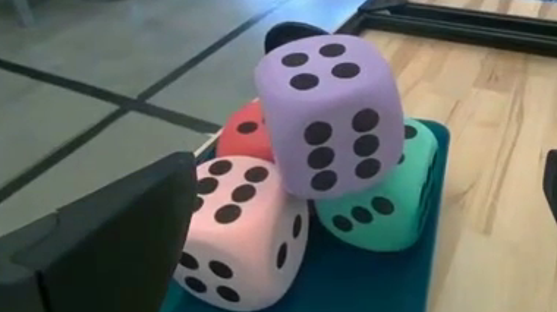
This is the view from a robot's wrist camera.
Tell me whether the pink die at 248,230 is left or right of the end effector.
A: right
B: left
B
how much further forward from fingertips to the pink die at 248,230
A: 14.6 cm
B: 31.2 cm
A
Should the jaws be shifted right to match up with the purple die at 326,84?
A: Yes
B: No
B
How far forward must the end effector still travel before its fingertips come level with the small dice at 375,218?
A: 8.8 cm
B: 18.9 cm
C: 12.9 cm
B
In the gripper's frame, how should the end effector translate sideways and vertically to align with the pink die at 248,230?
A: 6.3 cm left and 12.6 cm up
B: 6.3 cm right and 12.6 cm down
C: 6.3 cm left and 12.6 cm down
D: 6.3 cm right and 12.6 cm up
C
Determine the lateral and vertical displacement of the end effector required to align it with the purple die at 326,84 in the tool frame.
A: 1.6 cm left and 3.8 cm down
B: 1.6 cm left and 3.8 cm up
A
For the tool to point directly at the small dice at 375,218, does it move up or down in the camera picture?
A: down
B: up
A
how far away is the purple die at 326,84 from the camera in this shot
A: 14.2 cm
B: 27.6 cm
B
